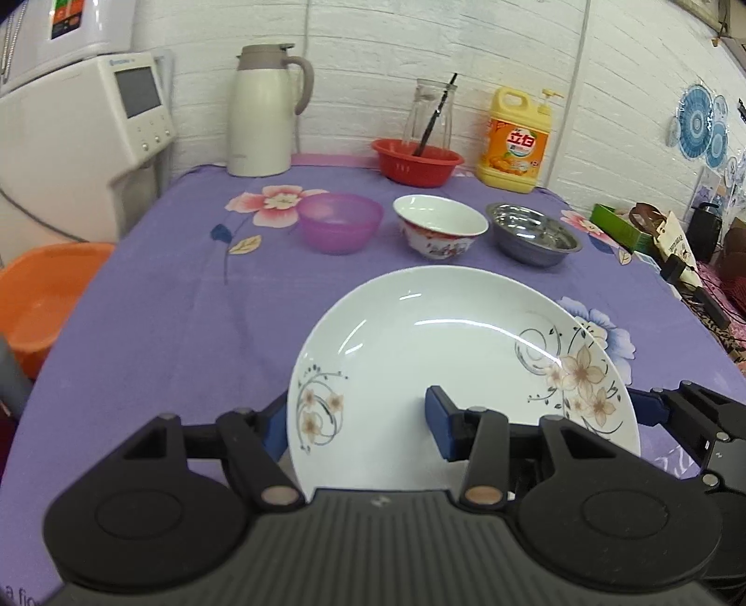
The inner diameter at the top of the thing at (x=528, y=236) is 5.0 in.
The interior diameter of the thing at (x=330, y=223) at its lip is 3.5 in.
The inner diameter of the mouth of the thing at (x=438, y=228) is 4.0 in.
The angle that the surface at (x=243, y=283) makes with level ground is 0 degrees.
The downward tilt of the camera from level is 37 degrees.
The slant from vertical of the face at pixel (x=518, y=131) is 5 degrees.
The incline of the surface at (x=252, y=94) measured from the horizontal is 80 degrees.
